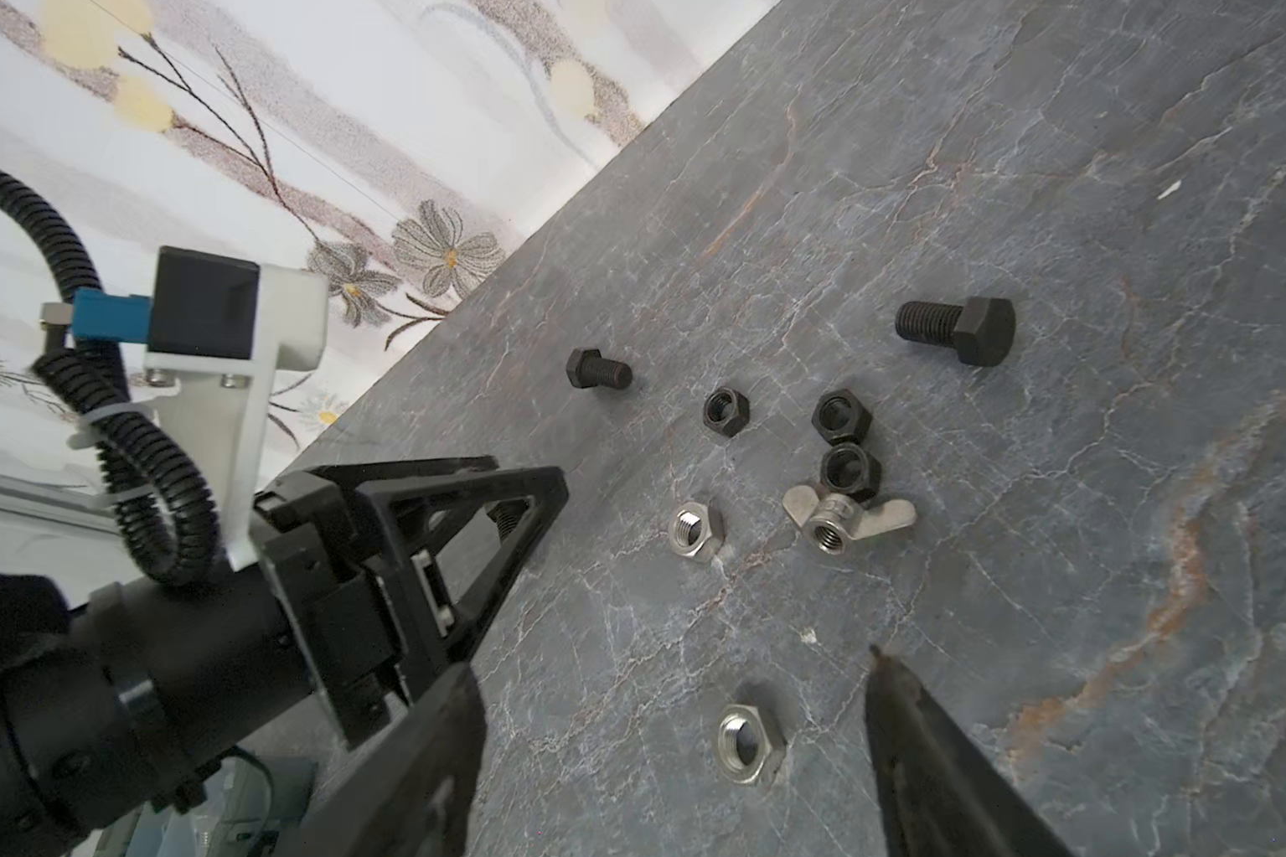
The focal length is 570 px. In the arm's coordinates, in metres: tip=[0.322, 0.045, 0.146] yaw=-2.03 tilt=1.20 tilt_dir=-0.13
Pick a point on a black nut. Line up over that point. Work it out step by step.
Black nut: at (848, 471)
Where the gripper would land: (943, 744)
Offset right in the image ≈ -0.011 m
Offset up in the image ≈ 0.090 m
Image right, in the arm's axes = (cos(yaw), sin(yaw)) = (cos(-2.03), sin(-2.03)) = (-0.443, -0.896)
Image up, in the arm's axes = (-sin(yaw), cos(yaw)) = (0.896, -0.443)
Move = offset right · image right + offset up · image up = -0.011 · (-0.443, -0.896) + 0.090 · (0.896, -0.443) = (0.086, -0.030) m
Target = tip + move = (0.322, 0.045) + (0.086, -0.030) = (0.408, 0.015) m
Distance to move = √(0.086² + (-0.030)²) = 0.091 m
Already lined up (within 0.02 m)? 0.091 ≥ 0.02, so no
